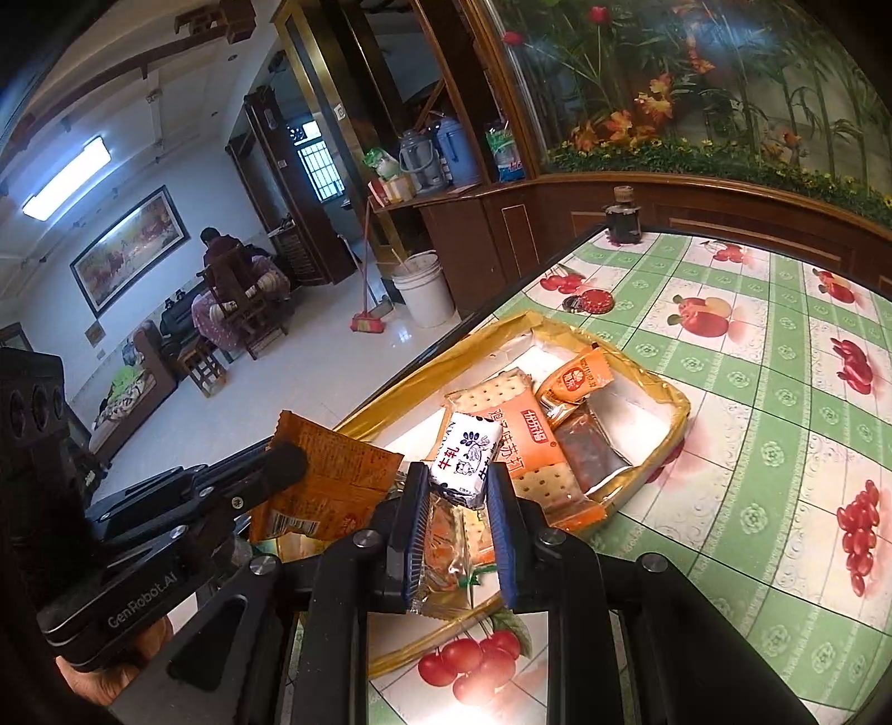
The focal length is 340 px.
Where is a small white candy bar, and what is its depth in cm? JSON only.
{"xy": [465, 459], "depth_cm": 12.0}
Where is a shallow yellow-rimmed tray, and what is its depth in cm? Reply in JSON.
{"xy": [677, 399], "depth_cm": 20.2}
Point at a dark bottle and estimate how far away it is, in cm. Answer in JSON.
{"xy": [624, 217], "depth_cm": 45.3}
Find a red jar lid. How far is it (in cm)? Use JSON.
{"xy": [595, 301], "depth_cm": 36.2}
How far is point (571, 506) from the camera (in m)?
0.168
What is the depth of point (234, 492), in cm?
10.6
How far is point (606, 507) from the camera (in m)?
0.167
